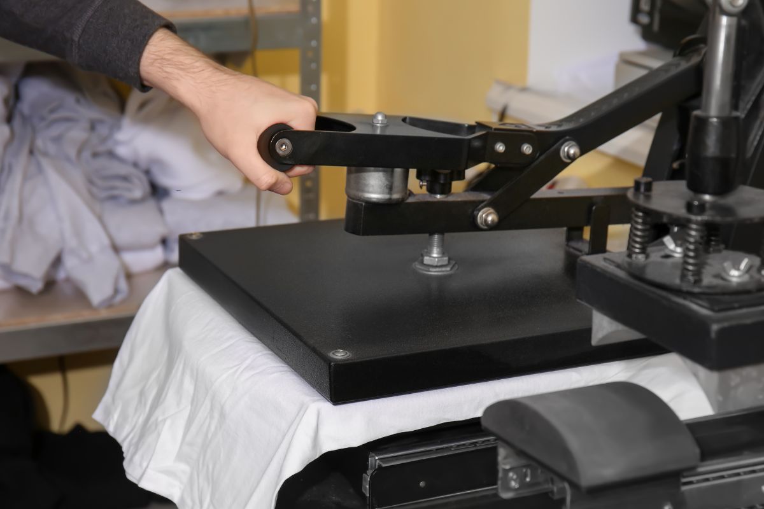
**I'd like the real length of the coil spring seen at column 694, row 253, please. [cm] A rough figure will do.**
5 centimetres.

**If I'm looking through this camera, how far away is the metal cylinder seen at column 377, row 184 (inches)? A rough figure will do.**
59 inches.

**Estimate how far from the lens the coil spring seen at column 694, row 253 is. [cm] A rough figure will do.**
117 centimetres.

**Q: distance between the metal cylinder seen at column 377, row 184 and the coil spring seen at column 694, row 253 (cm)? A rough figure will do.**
41 centimetres.

